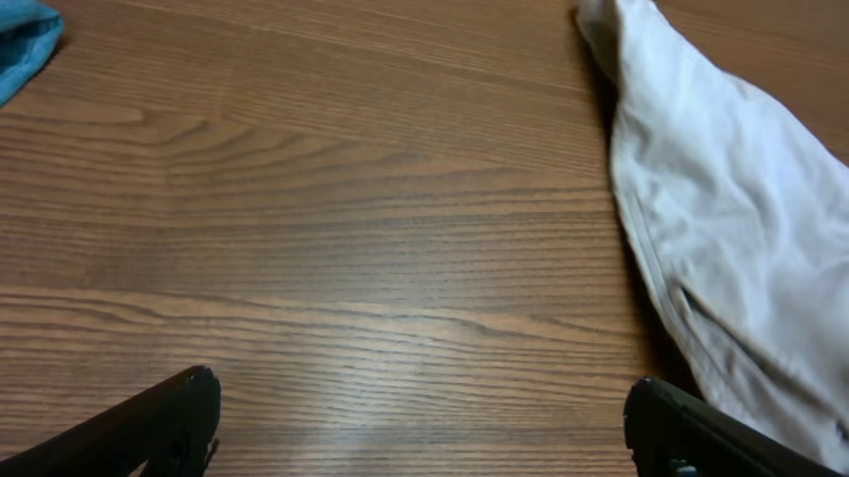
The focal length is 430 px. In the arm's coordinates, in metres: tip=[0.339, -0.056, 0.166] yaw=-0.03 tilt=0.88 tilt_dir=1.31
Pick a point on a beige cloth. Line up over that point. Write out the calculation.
Beige cloth: pixel (732, 183)
Spot straight below the gripper: (343, 407)
Offset right in the picture ≈ 0.298 m
Offset up in the picture ≈ 0.173 m
Picture right, in the arm's axes = (cos(yaw), sin(yaw)) = (cos(-0.03), sin(-0.03)) = (1.000, -0.030)
Picture up, in the arm's axes = (-sin(yaw), cos(yaw)) = (0.030, 1.000)
Move = offset right × picture right + offset up × picture up = 0.298 × (1.000, -0.030) + 0.173 × (0.030, 1.000) = (0.303, 0.164) m
Goal = tip + move = (0.339, -0.056) + (0.303, 0.164) = (0.642, 0.108) m
Distance to move = √(0.303² + 0.164²) = 0.345 m
Lined up to begin with (within 0.02 m)? 0.345 ≥ 0.02, so no
